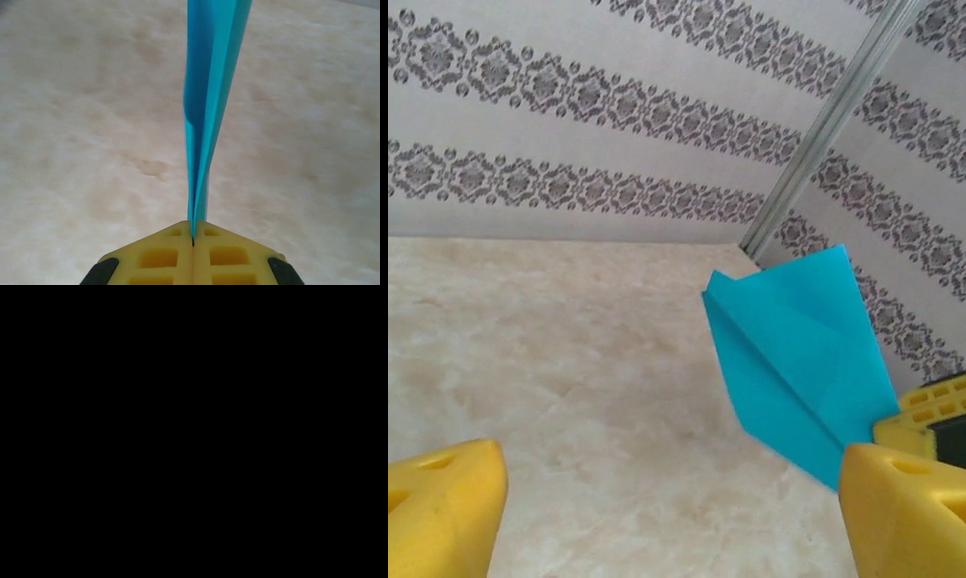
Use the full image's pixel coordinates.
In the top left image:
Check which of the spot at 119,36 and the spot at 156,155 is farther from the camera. The spot at 119,36
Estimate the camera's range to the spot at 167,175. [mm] Approx. 336 mm
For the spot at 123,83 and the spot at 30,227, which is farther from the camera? The spot at 123,83
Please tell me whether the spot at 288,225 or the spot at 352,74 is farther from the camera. The spot at 352,74
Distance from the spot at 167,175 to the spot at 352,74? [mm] Approx. 329 mm
